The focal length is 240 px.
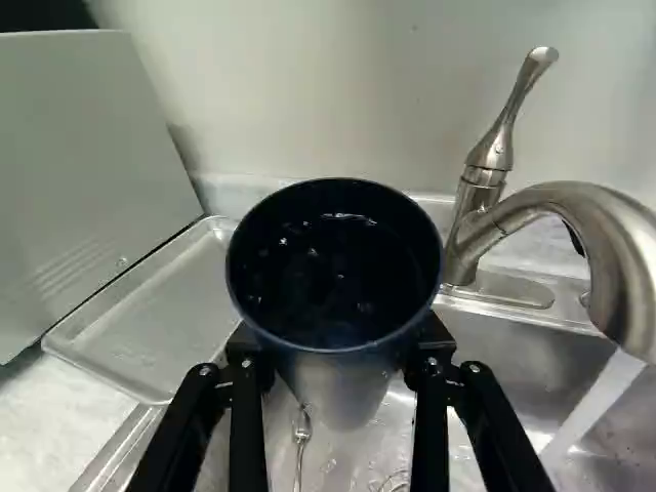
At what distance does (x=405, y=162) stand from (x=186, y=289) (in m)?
0.40

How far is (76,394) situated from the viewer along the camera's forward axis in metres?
0.26

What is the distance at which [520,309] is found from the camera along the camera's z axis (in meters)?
0.32

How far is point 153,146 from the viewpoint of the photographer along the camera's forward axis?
1.260 ft

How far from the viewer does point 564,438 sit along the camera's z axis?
157 millimetres

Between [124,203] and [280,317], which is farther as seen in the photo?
[124,203]

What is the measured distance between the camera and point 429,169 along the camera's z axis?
1.273 feet

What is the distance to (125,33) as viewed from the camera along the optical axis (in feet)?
1.04

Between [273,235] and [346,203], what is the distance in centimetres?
4.2

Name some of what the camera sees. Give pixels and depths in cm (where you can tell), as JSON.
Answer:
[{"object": "faucet", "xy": [605, 247], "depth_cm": 12.0}, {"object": "dark blue cup", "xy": [343, 332]}, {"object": "utensil", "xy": [302, 432], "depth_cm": 39.8}, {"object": "shallow metal tray", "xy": [155, 319], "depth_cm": 33.9}]

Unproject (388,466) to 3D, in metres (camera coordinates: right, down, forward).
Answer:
(0.080, 0.322, 0.369)

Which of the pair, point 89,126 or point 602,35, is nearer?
point 602,35

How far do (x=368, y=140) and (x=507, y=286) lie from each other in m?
0.30

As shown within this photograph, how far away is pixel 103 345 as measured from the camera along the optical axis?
12.07 inches

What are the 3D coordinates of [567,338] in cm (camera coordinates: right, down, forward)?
(29.7, 10.7, 30.9)

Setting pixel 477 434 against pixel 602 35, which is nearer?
pixel 477 434

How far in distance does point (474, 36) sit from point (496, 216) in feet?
0.75

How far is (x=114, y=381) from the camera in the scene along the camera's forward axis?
26.8 centimetres
